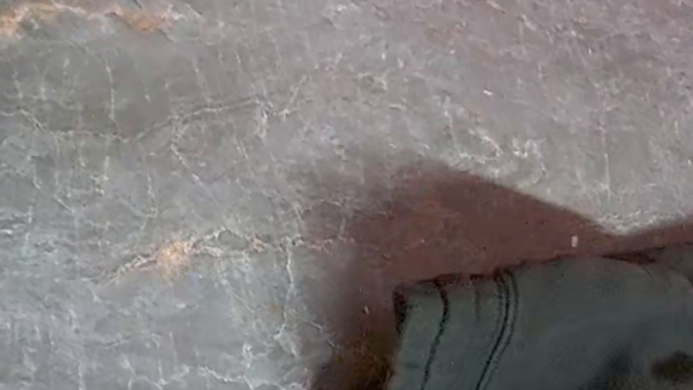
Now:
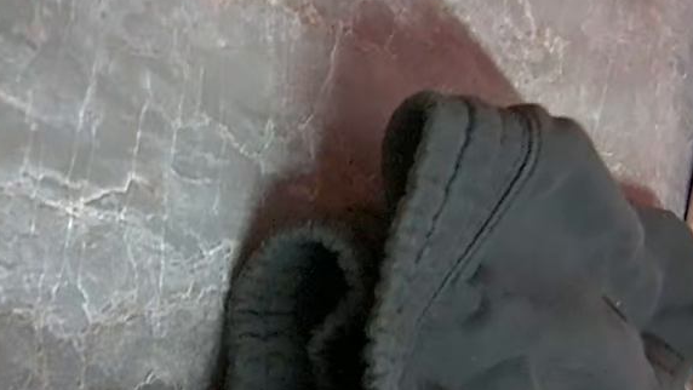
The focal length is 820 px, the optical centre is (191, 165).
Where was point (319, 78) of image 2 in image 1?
[281, 291]
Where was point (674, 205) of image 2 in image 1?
out of view
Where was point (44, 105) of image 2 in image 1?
out of view
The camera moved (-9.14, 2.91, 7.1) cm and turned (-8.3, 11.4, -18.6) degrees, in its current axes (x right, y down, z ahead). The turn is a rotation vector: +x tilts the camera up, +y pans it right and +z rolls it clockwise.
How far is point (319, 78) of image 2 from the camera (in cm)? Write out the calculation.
Same point in image 1: (281, 291)
Lens distortion: small, but non-square pixels can throw off triangulation
Depth ≈ 30.6 cm
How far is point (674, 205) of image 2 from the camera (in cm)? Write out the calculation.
Same point in image 1: out of view, so can't triangulate
Depth ≈ 59.1 cm
